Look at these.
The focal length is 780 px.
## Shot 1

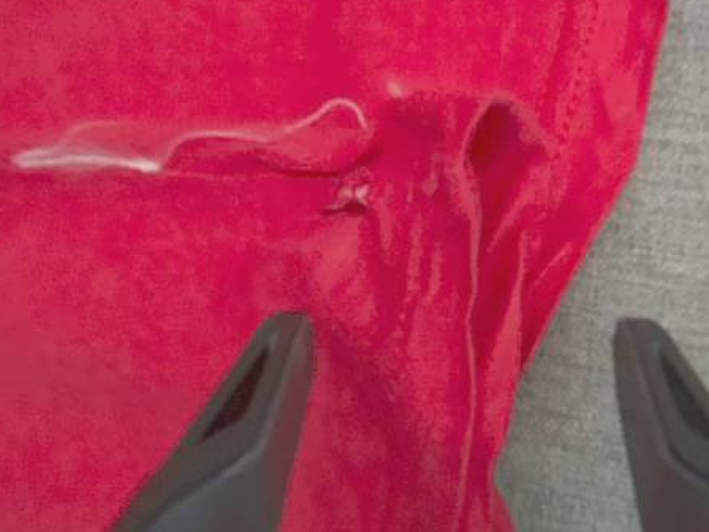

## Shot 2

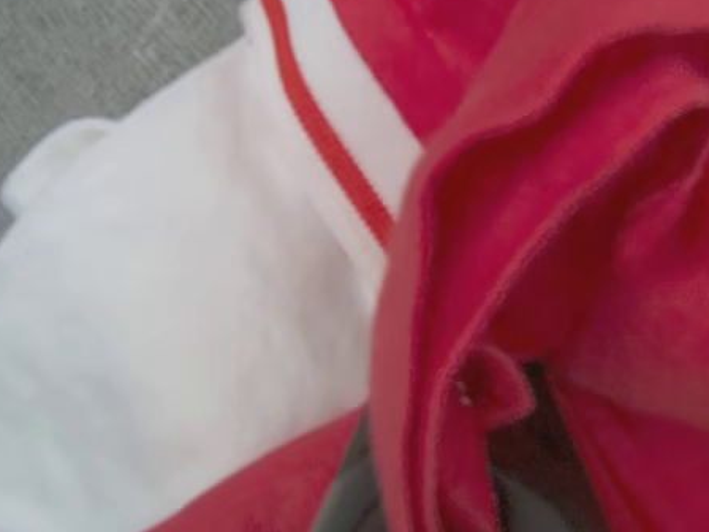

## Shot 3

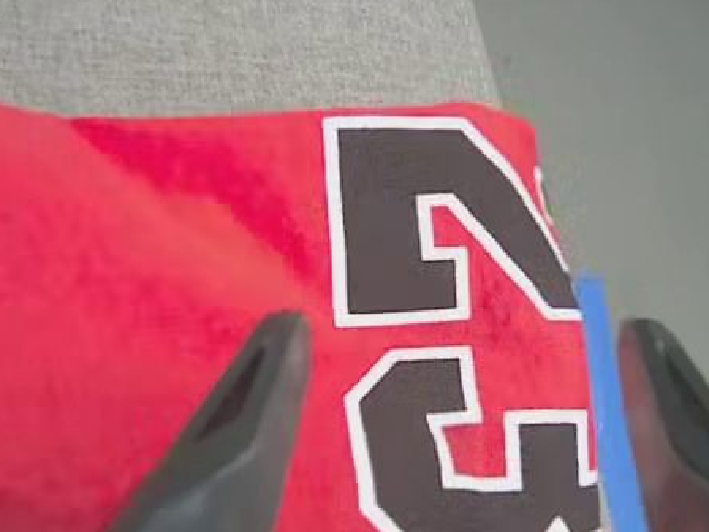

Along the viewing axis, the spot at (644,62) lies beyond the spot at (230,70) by 66.5 cm.
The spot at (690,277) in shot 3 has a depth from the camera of 79.5 cm.
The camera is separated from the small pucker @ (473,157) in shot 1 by 11.9 cm.
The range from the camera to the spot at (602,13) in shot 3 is 87.3 cm.
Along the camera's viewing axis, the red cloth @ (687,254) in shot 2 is 7.9 cm out.
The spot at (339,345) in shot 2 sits 10.3 cm from the camera.
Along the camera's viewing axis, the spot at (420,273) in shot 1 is 11.9 cm out.
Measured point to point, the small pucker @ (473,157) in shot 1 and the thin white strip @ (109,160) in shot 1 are 6.4 cm apart.
